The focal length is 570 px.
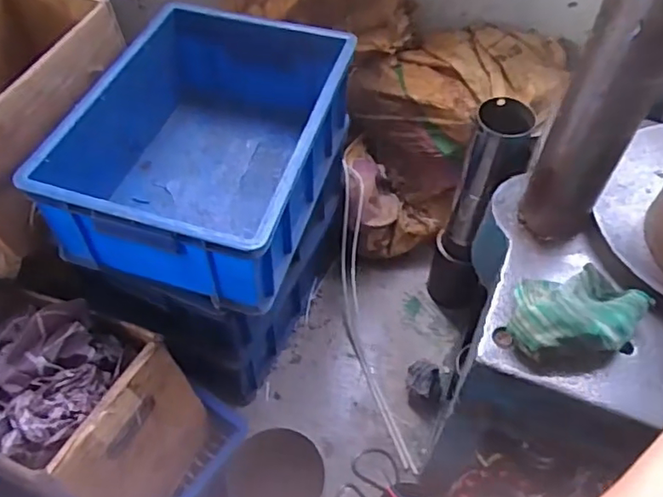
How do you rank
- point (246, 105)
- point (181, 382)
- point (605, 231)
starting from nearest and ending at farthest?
point (605, 231), point (181, 382), point (246, 105)

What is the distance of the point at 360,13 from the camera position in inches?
40.69

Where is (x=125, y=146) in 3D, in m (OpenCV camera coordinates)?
(-0.294, -0.145, 0.809)

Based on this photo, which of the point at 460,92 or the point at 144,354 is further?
the point at 460,92

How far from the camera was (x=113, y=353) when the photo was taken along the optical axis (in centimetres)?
71.1

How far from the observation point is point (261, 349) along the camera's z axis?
37.91 inches

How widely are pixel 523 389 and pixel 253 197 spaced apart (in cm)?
48.4

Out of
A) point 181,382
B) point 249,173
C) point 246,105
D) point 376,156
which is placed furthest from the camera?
point 376,156

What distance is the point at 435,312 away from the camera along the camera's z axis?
1051mm

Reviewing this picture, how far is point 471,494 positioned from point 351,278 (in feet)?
1.354

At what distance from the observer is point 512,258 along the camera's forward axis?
57.1 centimetres

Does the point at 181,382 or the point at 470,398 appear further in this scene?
the point at 181,382

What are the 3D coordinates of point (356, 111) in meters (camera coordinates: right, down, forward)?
(0.045, -0.250, 1.048)

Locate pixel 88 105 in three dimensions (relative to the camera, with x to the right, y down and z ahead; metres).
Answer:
(-0.309, -0.182, 0.720)

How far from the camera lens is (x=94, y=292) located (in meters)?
0.938

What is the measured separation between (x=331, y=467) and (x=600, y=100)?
0.638 m

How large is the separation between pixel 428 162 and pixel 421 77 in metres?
0.151

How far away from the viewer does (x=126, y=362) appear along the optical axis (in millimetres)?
679

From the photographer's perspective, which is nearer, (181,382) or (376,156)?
(181,382)

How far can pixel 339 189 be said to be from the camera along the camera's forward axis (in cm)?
101.1

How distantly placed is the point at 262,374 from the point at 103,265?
1.146 ft

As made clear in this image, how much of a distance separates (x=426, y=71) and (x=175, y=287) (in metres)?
0.605

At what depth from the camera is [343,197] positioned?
3.320 feet
